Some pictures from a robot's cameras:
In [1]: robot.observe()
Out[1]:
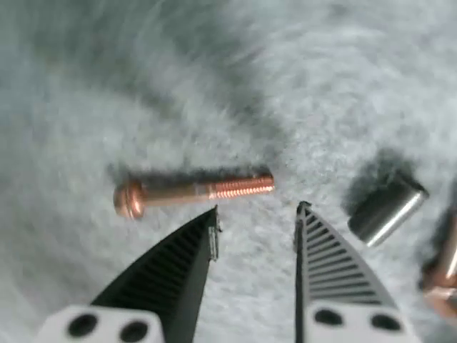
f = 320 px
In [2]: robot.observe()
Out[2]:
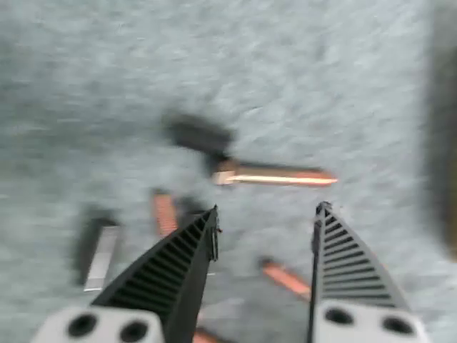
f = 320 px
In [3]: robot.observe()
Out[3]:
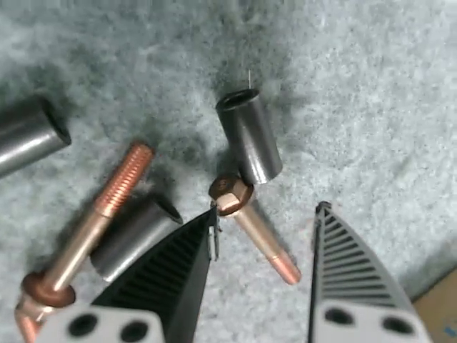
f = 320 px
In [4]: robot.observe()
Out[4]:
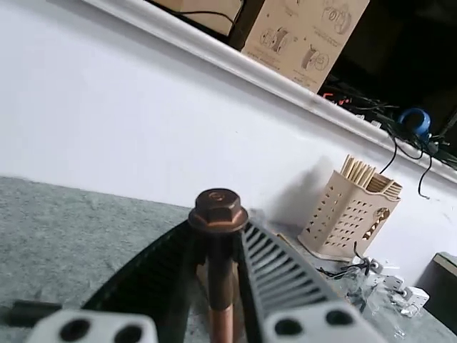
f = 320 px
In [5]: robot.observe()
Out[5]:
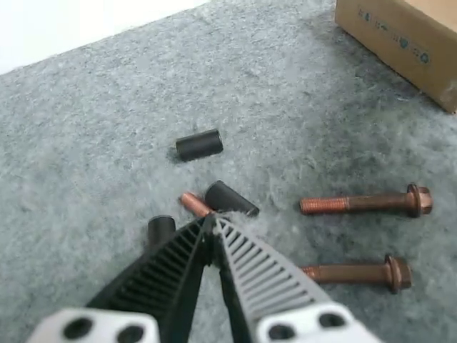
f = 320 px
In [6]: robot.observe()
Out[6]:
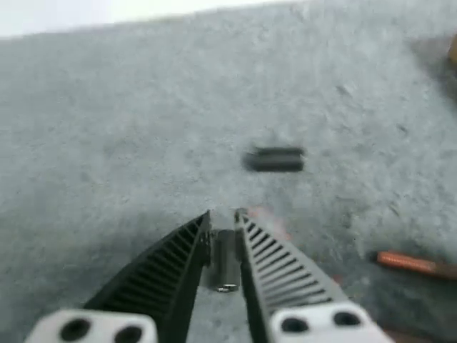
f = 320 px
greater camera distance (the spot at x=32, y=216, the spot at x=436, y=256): The spot at x=32, y=216.
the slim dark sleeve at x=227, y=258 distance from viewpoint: 0.19 m.
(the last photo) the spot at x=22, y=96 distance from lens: 0.31 m.
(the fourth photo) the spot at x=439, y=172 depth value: 0.97 m.
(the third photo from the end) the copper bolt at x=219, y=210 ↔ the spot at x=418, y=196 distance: 1.08 m.
